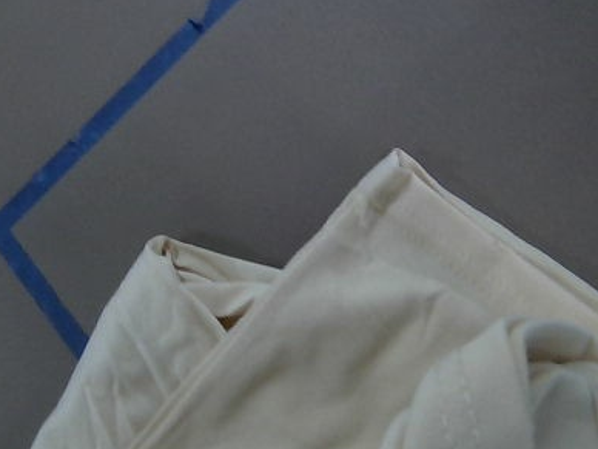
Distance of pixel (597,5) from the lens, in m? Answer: It's roughly 0.263m from the lens.
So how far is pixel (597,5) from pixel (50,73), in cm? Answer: Approximately 22.9cm.
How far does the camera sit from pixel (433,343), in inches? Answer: It's about 10.3in away.
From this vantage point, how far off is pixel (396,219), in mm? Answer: I'd estimate 272mm.
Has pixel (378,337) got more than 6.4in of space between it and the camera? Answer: Yes.
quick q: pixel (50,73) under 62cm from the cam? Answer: Yes.
